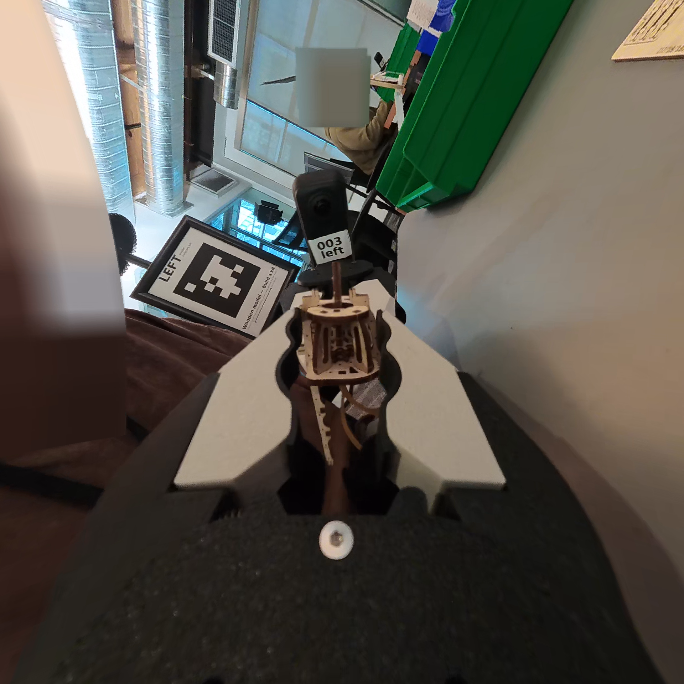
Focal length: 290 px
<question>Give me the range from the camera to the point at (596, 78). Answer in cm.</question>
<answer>Approximately 22.1 cm</answer>
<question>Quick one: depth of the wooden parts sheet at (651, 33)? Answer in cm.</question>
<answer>Approximately 18.2 cm</answer>
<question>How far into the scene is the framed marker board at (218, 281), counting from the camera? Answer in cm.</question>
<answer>Approximately 69.7 cm</answer>
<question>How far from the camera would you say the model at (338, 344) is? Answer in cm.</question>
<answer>Approximately 14.7 cm</answer>
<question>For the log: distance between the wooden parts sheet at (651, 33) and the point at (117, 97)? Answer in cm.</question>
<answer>Approximately 347.7 cm</answer>
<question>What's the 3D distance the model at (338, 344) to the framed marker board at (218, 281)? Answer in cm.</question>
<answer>Approximately 64.2 cm</answer>
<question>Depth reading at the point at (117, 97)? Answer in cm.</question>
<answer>Approximately 234.8 cm</answer>
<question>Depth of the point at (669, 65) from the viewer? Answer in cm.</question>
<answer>Approximately 16.5 cm</answer>
